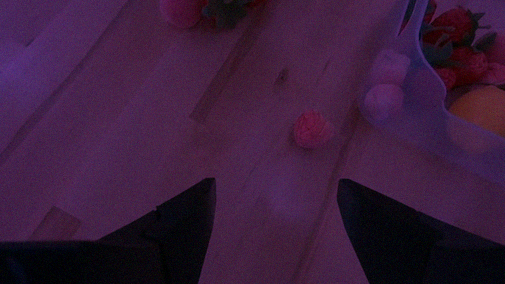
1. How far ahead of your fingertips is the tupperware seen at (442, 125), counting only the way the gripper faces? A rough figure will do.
~0.07 m
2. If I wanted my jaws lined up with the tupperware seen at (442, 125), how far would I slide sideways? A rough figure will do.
right 0.12 m
